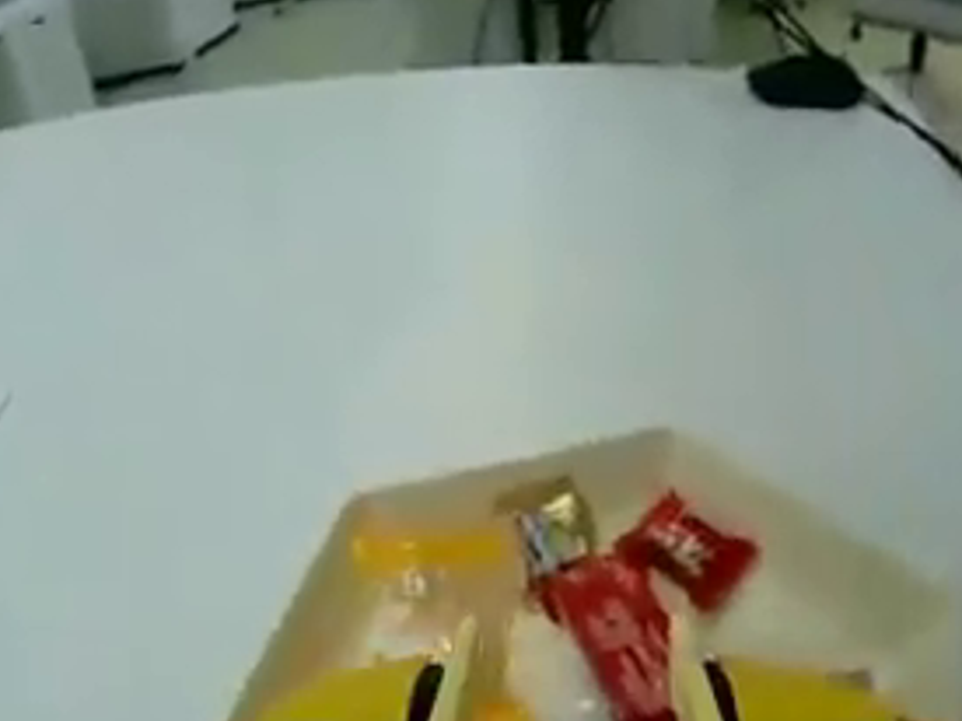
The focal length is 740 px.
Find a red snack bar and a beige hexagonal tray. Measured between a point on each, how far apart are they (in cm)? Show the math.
Red snack bar: pixel (673, 537), depth ≈ 23.4 cm
Beige hexagonal tray: pixel (830, 603), depth ≈ 21.6 cm
Gap across the image ≈ 5.4 cm
Depth gap = 23.4 - 21.6 = 1.8 cm
Straight-line distance = sqrt(gap across the image^2 + depth gap^2) = sqrt(5.4^2 + 1.8^2) = 5.7 cm
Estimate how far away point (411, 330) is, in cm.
35.8
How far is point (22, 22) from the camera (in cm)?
202.8
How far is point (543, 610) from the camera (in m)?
0.230
